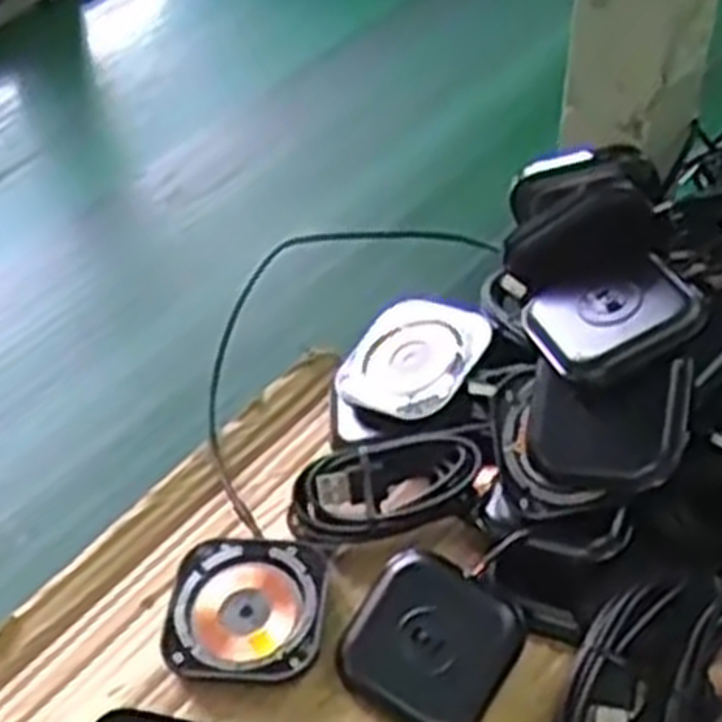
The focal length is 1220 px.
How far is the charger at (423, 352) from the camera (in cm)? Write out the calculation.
Edges: (454, 306), (377, 413)
Physical size ≈ 5.7 cm
Apparent size = √((454 − 377)² + (413 − 306)²) = 132 px
Depth = focal length × physical size / apparent size = 1220 × 5.7 / 132 = 52.7 cm
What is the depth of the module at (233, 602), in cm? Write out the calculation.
Edges: (166, 611), (323, 611)
Physical size ≈ 6.0 cm
Apparent size = 323 − 166 = 157 px
Depth = focal length × physical size / apparent size = 1220 × 6.0 / 157 = 46.6 cm
